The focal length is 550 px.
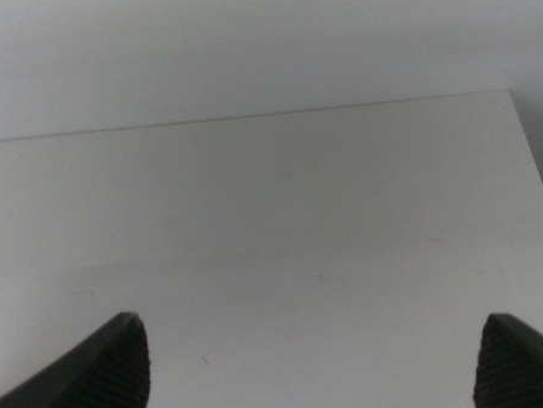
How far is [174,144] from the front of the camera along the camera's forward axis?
65.6 centimetres

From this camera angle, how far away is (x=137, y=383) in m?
0.112

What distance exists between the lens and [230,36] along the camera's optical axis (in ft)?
1.899

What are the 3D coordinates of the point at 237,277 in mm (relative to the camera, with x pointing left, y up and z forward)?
(33, -73, 538)

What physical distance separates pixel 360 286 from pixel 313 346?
0.074 m

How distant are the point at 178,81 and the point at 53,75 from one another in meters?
0.138

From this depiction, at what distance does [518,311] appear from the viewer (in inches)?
19.00

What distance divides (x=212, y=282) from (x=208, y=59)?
9.62 inches

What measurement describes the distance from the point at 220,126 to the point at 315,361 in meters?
0.313

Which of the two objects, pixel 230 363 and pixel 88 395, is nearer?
pixel 88 395

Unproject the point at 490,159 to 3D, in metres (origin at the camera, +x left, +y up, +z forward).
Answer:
(-0.234, 0.048, 0.585)

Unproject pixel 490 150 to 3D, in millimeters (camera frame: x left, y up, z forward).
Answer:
(-237, 58, 591)

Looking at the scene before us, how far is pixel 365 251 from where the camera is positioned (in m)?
0.538

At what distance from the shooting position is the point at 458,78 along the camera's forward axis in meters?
0.628

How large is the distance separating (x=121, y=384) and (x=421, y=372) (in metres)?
0.407

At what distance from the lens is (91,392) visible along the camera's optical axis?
0.293ft

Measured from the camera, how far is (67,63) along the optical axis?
60.5cm

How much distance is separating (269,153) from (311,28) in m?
0.144

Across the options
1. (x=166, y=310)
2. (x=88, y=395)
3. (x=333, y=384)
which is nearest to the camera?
(x=88, y=395)

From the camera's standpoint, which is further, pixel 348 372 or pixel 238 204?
pixel 238 204

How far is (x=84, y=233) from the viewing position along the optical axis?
1.953 feet

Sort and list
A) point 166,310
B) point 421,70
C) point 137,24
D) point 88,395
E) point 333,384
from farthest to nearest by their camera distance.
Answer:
point 421,70 > point 137,24 > point 166,310 > point 333,384 > point 88,395
